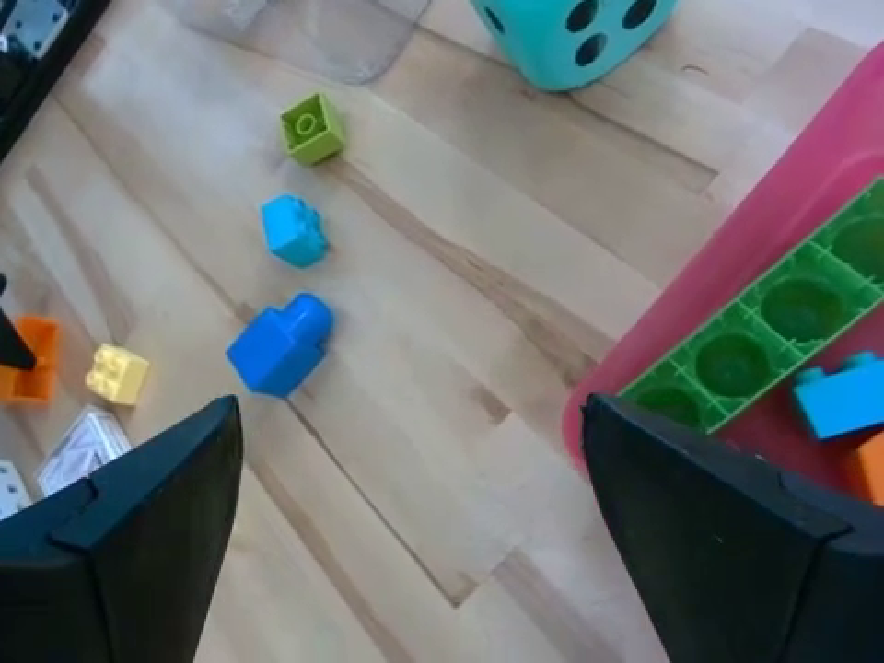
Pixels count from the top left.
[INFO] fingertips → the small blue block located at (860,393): 7 inches
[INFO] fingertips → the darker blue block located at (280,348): 9 inches
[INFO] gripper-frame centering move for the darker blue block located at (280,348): left 2 inches / down 3 inches
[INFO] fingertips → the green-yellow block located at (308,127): 12 inches
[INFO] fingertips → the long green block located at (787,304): 7 inches
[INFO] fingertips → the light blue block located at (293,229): 10 inches
